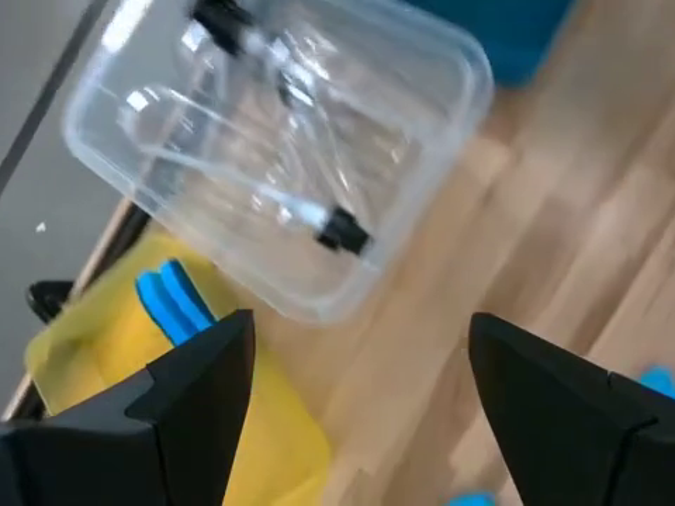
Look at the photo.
depth reading for the spot at pixel 31,326 - 1524 mm
which farther the spot at pixel 287,120 or the spot at pixel 518,377 - the spot at pixel 287,120
farther item, the spot at pixel 414,90 vs the spot at pixel 665,271 - the spot at pixel 414,90
